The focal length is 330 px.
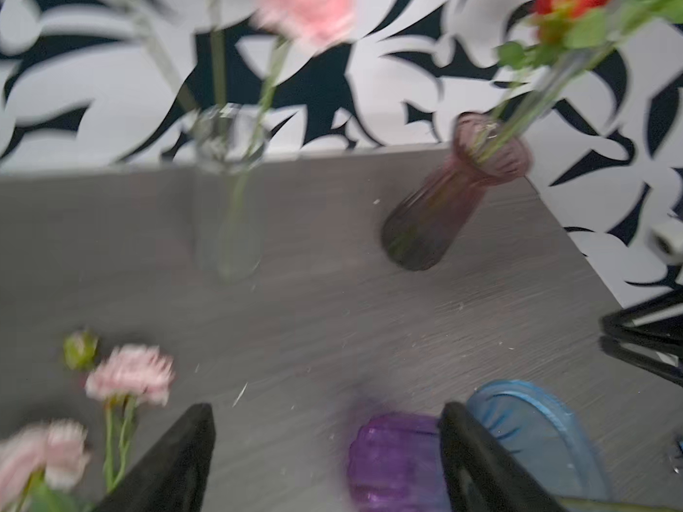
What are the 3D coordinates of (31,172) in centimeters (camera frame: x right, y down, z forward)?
(-43.7, -11.0, 42.4)

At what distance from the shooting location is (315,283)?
46.5 centimetres

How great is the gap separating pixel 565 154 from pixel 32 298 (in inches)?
37.37

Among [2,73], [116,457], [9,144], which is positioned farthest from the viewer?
[9,144]

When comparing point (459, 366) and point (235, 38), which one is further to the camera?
point (459, 366)

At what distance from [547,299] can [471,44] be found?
17.04 inches

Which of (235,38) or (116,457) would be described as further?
(235,38)

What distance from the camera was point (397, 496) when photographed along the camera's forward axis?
31.8cm

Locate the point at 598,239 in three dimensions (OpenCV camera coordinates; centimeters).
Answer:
(52.5, -3.4, 69.9)

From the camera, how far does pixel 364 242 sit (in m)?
0.525

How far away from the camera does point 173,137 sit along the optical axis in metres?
0.488

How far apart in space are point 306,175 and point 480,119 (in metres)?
0.284

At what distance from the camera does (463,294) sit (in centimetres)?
53.0

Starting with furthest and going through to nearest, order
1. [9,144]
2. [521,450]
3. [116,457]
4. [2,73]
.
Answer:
[9,144]
[2,73]
[116,457]
[521,450]

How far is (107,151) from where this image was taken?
1.516 ft

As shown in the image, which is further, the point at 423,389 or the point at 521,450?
the point at 423,389

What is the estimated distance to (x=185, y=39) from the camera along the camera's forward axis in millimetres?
388

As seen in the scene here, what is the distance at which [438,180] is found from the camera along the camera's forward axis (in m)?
0.412

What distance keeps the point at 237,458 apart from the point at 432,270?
366 mm

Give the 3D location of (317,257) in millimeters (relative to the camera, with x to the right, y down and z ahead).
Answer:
(-37, 0, 487)

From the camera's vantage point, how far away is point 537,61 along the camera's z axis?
1.216 ft

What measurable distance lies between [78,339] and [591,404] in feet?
2.187

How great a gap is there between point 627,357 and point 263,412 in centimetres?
35.8
